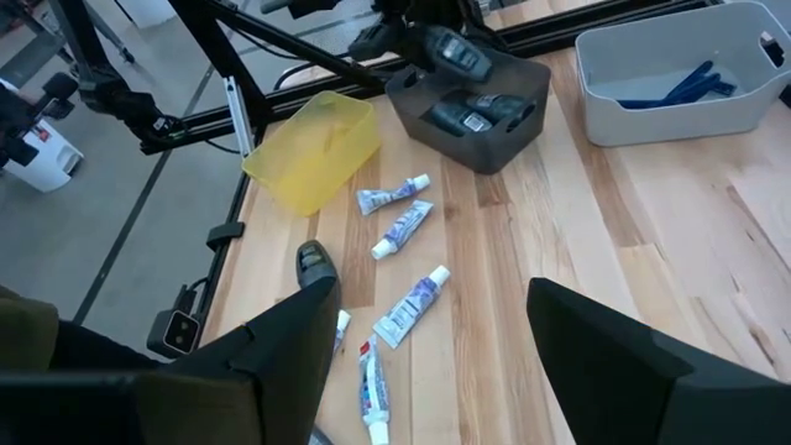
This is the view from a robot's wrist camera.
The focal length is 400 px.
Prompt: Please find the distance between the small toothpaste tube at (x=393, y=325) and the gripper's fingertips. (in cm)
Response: 33.6 cm

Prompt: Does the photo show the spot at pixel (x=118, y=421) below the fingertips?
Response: yes

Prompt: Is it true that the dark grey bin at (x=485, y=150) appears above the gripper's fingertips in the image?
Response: yes

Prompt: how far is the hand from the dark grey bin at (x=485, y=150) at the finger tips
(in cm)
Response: 41.4 cm

